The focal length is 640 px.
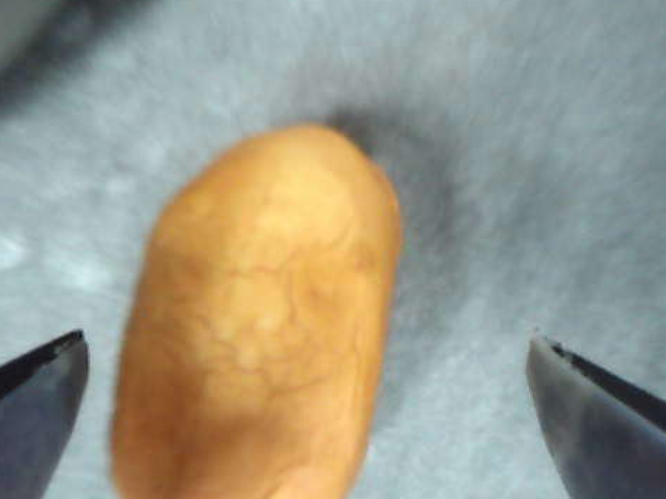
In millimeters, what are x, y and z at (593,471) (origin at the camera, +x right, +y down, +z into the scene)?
(45, 38, 113)

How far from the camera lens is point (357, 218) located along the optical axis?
0.12 meters

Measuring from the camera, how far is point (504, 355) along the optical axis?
0.543 ft

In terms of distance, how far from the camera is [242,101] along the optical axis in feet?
0.55

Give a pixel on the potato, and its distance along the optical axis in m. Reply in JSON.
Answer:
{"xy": [259, 341], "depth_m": 0.115}

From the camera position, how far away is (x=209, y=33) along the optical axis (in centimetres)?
16.9

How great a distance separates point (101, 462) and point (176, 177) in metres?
0.08

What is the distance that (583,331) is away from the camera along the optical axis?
16.4 centimetres

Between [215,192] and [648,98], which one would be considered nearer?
[215,192]

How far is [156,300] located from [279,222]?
28 mm

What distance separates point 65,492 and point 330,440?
3.94 inches

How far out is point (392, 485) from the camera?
0.555 ft

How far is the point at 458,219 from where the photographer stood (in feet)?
0.54

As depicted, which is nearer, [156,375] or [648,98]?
[156,375]

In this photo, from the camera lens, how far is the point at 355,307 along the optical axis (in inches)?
4.66

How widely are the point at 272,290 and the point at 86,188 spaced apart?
85 millimetres

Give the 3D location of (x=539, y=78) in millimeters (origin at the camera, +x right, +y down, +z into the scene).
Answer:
(53, -44, 162)

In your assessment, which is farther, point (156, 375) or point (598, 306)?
point (598, 306)
